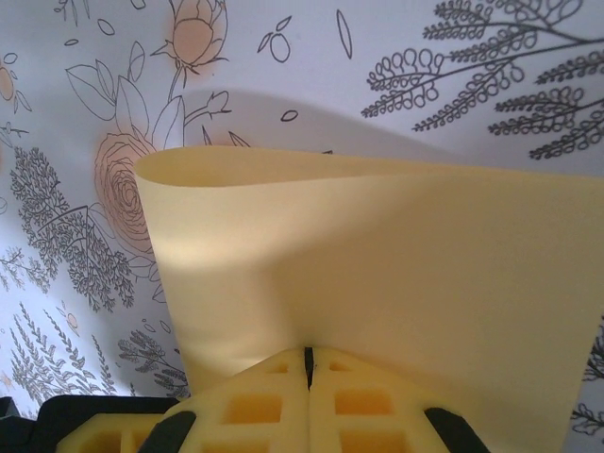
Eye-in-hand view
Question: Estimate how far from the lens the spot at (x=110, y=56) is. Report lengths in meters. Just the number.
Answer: 0.103

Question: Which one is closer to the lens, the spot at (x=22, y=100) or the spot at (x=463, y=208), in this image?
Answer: spot at (x=463, y=208)

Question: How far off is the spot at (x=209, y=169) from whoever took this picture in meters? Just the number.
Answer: 0.091

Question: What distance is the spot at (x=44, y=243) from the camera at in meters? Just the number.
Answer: 0.161

